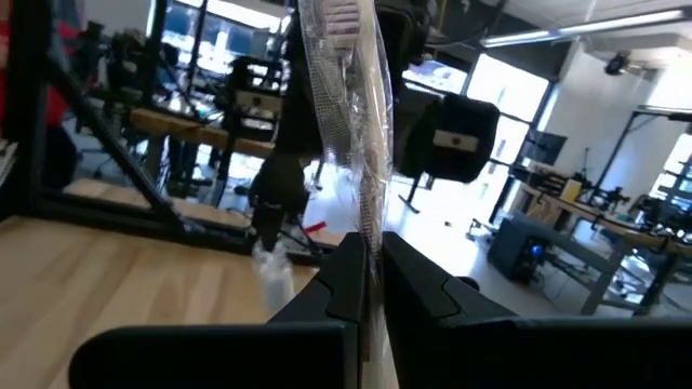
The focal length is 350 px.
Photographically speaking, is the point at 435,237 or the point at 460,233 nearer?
the point at 435,237

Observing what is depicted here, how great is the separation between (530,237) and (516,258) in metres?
0.229

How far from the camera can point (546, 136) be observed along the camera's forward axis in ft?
12.788

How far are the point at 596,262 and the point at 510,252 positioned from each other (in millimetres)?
651

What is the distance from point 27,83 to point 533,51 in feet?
17.793

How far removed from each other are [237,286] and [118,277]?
15.0cm

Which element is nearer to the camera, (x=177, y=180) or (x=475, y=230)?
(x=177, y=180)

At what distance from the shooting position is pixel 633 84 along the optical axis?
13.218 ft

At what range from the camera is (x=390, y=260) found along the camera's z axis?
8.6 centimetres

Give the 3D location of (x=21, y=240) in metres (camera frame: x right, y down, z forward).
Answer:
(-0.421, 0.064, 0.453)

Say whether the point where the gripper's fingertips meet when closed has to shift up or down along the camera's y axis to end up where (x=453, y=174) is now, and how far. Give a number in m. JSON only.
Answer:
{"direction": "up", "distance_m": 0.030}

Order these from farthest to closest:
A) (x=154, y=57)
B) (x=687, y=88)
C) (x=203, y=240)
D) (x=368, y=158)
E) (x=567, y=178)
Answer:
(x=687, y=88) > (x=567, y=178) > (x=154, y=57) > (x=203, y=240) > (x=368, y=158)

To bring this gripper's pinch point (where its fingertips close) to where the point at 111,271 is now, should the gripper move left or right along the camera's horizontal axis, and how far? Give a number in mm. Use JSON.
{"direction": "left", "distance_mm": 312}

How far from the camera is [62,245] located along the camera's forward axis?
18.46 inches

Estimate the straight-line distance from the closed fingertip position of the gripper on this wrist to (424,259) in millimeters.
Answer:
26

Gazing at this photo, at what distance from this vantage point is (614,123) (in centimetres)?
395.6

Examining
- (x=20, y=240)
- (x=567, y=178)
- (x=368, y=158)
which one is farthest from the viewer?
(x=567, y=178)

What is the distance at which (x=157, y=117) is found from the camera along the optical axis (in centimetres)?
143.0

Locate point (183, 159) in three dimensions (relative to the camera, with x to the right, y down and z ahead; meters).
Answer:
(-1.117, -0.225, 2.429)

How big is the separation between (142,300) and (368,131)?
426 millimetres

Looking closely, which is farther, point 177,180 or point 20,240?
point 177,180

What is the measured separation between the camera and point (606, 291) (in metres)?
2.750

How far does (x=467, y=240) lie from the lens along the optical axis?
383.9 cm

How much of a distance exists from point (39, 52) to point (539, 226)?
3524 millimetres

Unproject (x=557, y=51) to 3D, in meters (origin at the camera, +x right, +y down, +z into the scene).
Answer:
(2.830, -1.866, 4.618)

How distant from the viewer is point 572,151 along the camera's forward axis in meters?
4.026

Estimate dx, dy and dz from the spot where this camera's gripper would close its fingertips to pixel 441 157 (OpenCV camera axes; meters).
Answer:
(0.051, -0.040, 0.113)
